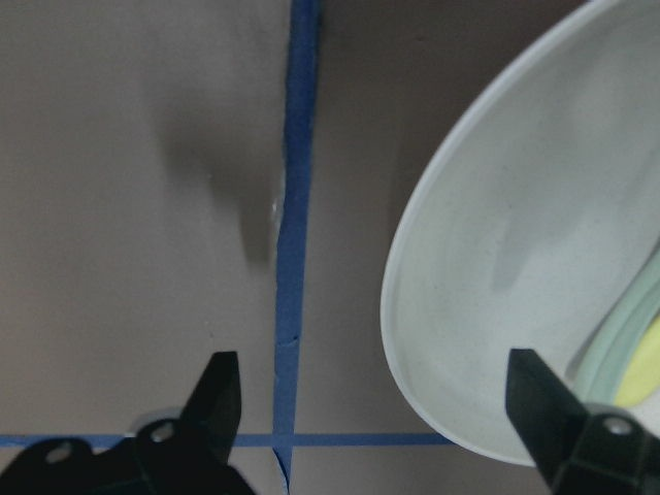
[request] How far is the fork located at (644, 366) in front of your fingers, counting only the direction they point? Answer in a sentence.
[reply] In the gripper's forward direction, the gap from the tips to the fork located at (644, 366) measures 33 mm.
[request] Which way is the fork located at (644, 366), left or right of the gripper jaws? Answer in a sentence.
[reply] To reach the fork located at (644, 366), the hand has to go right.
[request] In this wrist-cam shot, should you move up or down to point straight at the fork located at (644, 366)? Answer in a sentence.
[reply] To face the fork located at (644, 366) head-on, the arm should shift in its camera frame down.
